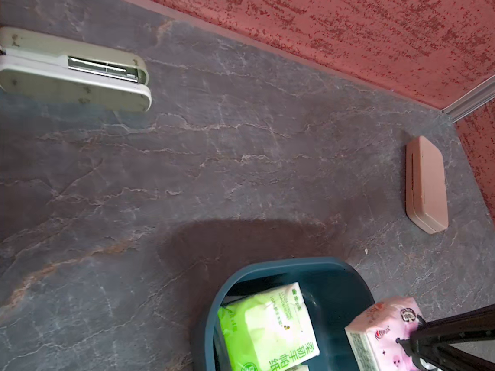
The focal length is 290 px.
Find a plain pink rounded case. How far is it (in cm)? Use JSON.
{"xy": [425, 185], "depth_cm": 47.1}
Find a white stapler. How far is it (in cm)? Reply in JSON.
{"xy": [72, 70], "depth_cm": 22.7}
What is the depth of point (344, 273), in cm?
26.6
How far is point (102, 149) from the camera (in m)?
0.247
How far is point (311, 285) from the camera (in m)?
0.299
